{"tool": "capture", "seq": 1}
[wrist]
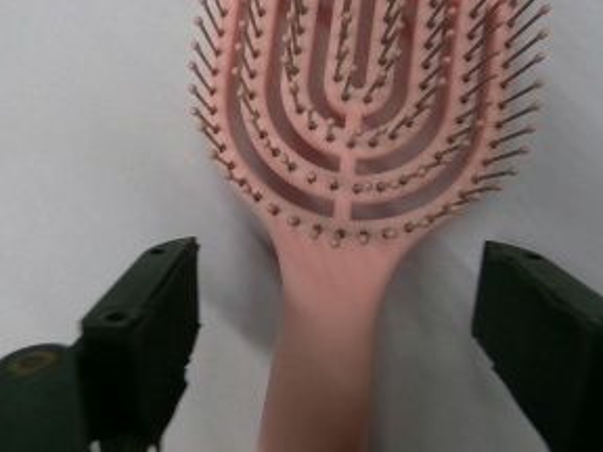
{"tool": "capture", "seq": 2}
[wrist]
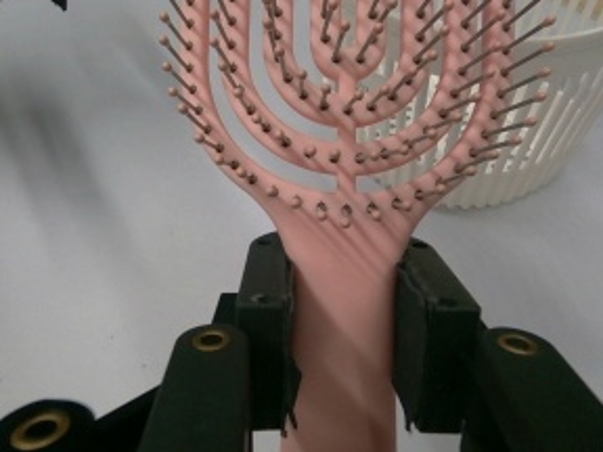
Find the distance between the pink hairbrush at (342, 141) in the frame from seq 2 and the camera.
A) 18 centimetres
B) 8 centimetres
B
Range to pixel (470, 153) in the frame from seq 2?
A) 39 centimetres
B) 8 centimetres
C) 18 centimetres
B
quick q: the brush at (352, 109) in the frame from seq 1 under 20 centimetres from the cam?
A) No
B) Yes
B
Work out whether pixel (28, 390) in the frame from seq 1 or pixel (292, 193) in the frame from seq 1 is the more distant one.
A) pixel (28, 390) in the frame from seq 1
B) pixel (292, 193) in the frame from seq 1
B
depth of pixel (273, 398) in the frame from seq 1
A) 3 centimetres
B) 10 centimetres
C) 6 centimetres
B
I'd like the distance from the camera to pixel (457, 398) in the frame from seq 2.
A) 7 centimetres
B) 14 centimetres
A
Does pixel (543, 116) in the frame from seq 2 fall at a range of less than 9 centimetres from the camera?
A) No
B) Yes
A
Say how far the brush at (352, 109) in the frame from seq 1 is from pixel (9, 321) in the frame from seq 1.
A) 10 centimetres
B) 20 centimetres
A
